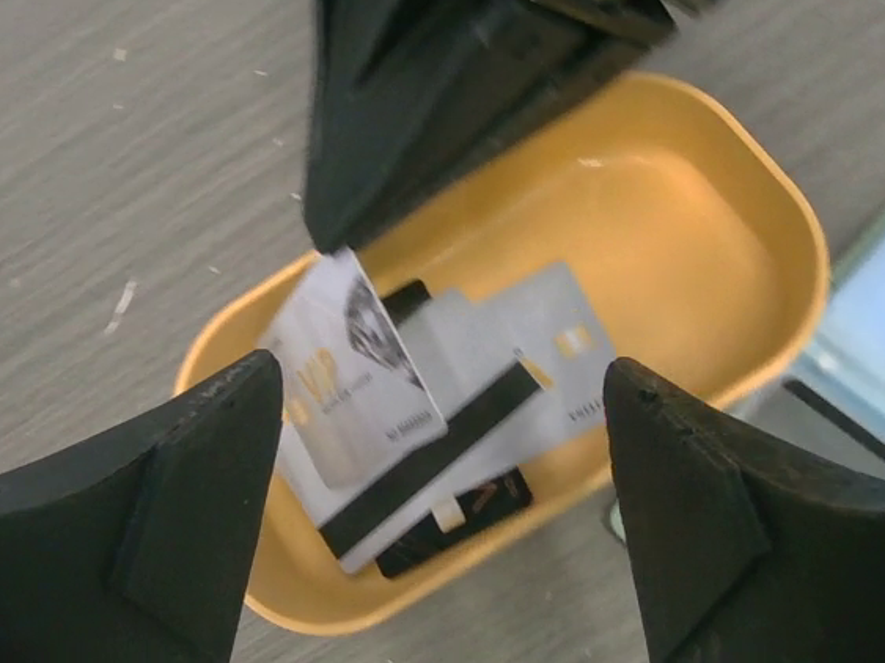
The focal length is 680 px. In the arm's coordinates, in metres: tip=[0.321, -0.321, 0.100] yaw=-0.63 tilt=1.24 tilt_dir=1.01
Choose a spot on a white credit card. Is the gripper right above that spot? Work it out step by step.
White credit card: pixel (362, 409)
Where the gripper would land: (492, 427)
Error right in the picture ≈ -0.026 m
Error up in the picture ≈ -0.003 m
Picture right, in the arm's axes = (cos(yaw), sin(yaw)) = (cos(-0.63), sin(-0.63)) = (0.808, -0.589)
Picture up, in the arm's axes = (-sin(yaw), cos(yaw)) = (0.589, 0.808)
Move = error right × picture right + error up × picture up = -0.026 × (0.808, -0.589) + (-0.003) × (0.589, 0.808) = (-0.023, 0.013) m
Target = tip + move = (0.321, -0.321) + (-0.023, 0.013) = (0.298, -0.308) m
Length of the move = √((-0.023)² + 0.013²) = 0.026 m
Lined up (within 0.02 m)? 0.026 ≥ 0.02, so no
